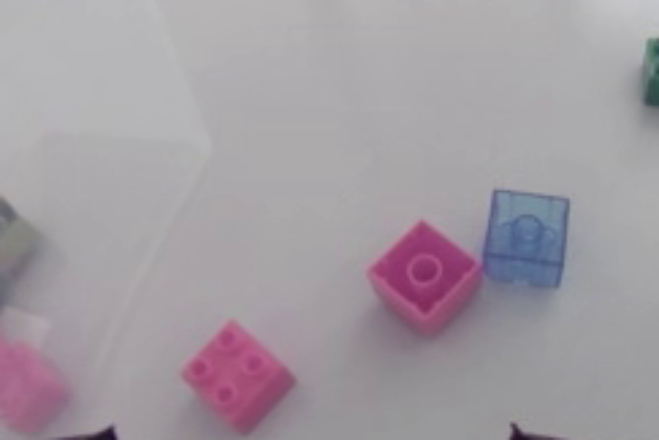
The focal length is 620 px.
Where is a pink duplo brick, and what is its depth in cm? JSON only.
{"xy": [237, 376], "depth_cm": 23.3}
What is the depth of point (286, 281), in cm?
26.9
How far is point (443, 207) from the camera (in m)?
0.265
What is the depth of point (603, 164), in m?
0.255
